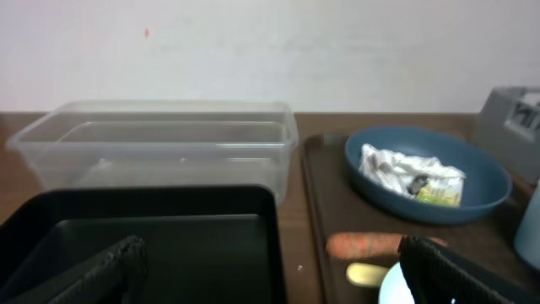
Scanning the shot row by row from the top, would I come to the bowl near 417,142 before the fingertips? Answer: Yes.
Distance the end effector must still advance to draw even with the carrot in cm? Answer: 13.9 centimeters.
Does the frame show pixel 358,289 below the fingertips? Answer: Yes.
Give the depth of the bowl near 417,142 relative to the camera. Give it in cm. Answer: 44.7 centimeters.
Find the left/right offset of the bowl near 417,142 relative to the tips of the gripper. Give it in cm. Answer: 23.7 centimeters right.
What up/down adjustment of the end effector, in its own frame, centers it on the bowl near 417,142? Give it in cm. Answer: 11.0 centimeters down.
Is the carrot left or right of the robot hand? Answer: Right.
